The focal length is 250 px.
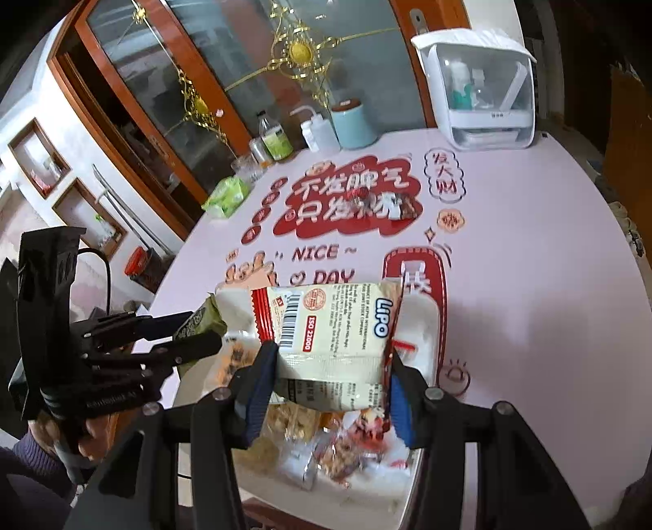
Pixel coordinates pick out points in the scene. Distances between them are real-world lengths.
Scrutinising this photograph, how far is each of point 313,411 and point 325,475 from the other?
93 millimetres

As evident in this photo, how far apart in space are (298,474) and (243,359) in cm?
16.5

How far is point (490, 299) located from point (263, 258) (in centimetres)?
42.2

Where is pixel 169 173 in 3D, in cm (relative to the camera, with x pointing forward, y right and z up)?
(121.7, -97.9, 66.7)

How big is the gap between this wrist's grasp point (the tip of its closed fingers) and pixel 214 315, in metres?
0.10

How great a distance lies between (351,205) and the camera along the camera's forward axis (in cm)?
49.8

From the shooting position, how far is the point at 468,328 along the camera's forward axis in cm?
27.9

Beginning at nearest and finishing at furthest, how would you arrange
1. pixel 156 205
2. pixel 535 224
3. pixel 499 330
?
pixel 499 330 → pixel 535 224 → pixel 156 205

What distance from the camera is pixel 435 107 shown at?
467 mm

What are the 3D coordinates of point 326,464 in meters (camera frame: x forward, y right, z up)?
(0.206, -0.001, -0.191)

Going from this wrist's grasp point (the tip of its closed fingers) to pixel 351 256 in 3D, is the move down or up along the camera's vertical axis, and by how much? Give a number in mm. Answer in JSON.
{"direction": "up", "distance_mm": 76}

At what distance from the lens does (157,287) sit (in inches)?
53.80

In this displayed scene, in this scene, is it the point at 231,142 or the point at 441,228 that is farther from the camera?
the point at 231,142

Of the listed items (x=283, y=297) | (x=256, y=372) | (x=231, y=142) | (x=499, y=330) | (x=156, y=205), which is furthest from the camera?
(x=156, y=205)

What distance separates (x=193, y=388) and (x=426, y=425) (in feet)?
1.13

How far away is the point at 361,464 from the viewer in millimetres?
201

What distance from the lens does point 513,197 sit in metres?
0.36

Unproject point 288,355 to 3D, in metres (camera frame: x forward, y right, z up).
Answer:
(0.108, -0.018, -0.034)

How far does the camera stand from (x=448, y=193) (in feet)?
1.38

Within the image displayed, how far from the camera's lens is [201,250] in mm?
630

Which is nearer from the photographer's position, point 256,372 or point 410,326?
point 256,372

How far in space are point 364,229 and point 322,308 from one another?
352 mm

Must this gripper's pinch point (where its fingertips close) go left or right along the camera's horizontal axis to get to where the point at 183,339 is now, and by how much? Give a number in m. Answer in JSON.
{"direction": "left", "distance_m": 0.098}

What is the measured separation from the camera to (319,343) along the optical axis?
0.11 metres

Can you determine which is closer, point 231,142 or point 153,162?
point 231,142

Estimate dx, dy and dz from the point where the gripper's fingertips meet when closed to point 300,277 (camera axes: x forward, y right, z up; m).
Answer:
(0.304, -0.048, 0.041)

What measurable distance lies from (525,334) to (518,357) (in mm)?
33
